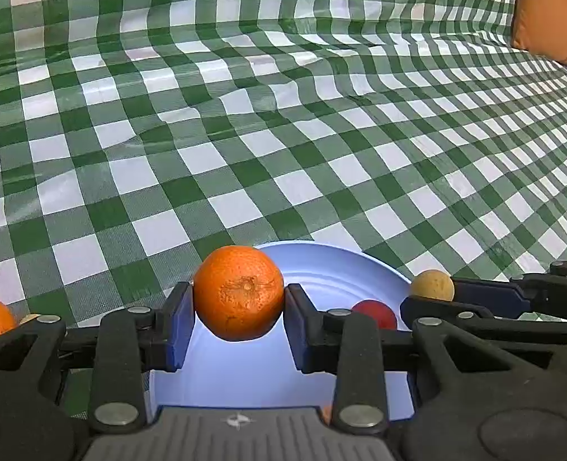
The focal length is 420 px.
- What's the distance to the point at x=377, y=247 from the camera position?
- approximately 33.7 cm
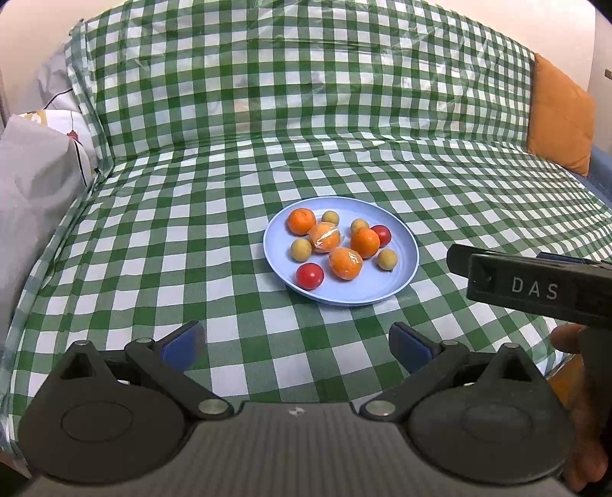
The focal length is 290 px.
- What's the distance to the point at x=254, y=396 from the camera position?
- approximately 23.3 cm
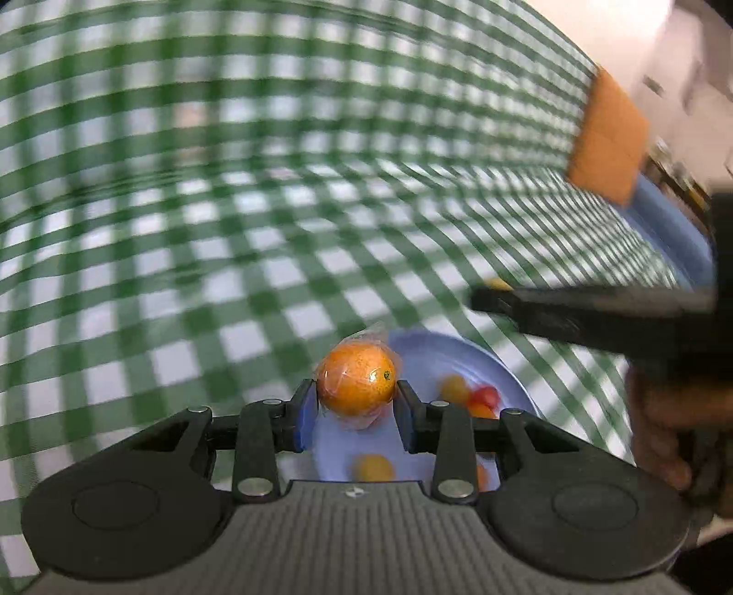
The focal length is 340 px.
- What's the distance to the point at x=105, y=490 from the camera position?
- approximately 4.6 cm
